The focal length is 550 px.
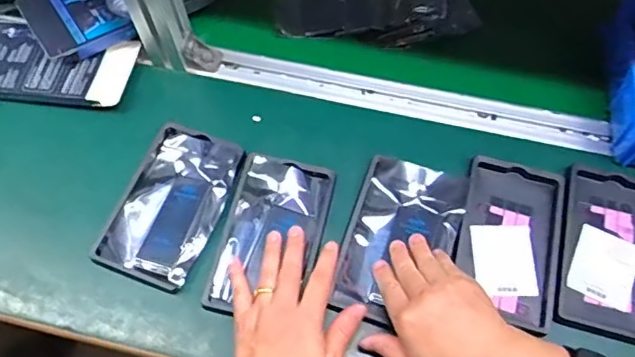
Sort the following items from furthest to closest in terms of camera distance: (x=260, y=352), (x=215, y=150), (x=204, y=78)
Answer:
(x=204, y=78)
(x=215, y=150)
(x=260, y=352)

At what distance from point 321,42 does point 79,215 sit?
1.052ft

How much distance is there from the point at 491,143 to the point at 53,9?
486 millimetres

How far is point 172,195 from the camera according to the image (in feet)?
1.788

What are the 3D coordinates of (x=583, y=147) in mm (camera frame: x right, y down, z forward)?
(280, -33, 577)

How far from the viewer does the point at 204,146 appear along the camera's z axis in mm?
559

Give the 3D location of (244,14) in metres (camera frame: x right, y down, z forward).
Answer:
(-0.088, -0.198, 0.658)

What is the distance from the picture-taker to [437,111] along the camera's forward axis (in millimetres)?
600

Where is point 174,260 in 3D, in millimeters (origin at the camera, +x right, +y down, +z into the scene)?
(-134, 77, 510)

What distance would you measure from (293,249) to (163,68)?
0.270 meters

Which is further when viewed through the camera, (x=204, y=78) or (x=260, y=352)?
(x=204, y=78)

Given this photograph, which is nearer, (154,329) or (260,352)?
(260,352)

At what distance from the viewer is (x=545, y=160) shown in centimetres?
55.6

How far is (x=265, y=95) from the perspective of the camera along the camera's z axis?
1.998 feet

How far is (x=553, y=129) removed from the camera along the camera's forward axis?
584 mm

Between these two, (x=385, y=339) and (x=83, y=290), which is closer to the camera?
(x=385, y=339)

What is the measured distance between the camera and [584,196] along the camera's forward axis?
54.5cm

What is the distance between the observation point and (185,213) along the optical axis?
1.747ft

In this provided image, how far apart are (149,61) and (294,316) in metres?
0.342

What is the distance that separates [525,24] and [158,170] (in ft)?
1.425

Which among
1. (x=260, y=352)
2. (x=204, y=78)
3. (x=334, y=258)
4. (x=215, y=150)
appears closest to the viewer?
(x=260, y=352)

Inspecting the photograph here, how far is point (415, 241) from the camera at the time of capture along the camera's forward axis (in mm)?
509

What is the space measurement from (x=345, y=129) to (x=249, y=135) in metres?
0.104
